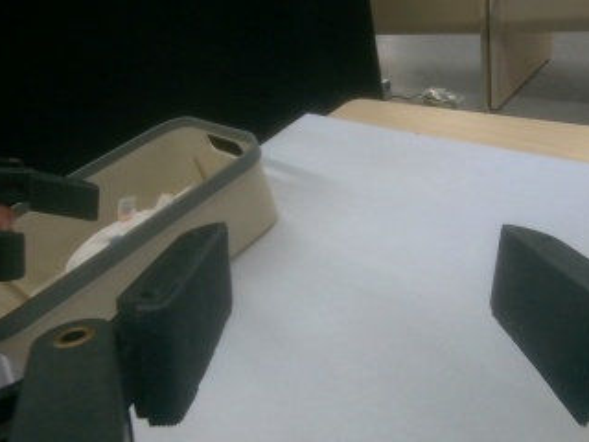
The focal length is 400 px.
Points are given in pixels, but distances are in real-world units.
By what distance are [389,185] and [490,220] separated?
11.3cm

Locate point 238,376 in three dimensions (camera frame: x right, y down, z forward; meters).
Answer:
(-0.040, 0.112, 0.291)

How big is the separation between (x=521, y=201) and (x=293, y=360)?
9.15 inches

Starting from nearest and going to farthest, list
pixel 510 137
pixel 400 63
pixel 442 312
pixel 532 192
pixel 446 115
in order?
1. pixel 442 312
2. pixel 532 192
3. pixel 510 137
4. pixel 446 115
5. pixel 400 63

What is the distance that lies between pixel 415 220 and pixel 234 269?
6.85 inches

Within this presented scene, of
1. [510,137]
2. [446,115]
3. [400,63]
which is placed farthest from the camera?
[400,63]

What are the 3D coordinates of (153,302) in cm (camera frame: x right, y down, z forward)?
(-2.3, 1.4, 6.8)

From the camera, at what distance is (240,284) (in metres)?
0.365

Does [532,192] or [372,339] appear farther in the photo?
[532,192]

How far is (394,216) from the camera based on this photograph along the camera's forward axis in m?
0.369

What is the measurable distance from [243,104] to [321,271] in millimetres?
952

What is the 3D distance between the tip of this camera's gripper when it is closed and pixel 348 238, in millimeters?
257

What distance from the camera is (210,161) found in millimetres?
498

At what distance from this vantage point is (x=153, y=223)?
32.3 cm

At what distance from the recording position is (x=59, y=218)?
0.454m

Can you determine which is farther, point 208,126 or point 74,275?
point 208,126

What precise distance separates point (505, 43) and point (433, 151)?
5.000ft

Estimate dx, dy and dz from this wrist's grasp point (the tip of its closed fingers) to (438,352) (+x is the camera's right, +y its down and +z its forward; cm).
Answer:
(7.6, 7.9, 14.2)

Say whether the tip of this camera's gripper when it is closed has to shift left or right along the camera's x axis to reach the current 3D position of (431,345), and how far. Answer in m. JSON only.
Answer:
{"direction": "right", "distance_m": 0.073}

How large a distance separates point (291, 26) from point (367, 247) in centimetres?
101.7

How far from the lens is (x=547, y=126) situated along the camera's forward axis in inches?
17.18

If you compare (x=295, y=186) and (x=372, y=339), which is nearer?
(x=372, y=339)

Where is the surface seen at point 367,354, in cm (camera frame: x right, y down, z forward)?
(5.0, 9.1, 27.0)

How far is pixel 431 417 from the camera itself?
0.737 ft

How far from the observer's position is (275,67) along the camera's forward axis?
1.202 metres

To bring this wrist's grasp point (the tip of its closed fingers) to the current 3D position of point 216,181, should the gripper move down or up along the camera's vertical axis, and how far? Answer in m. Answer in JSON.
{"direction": "up", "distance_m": 0.040}

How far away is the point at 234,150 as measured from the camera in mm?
466
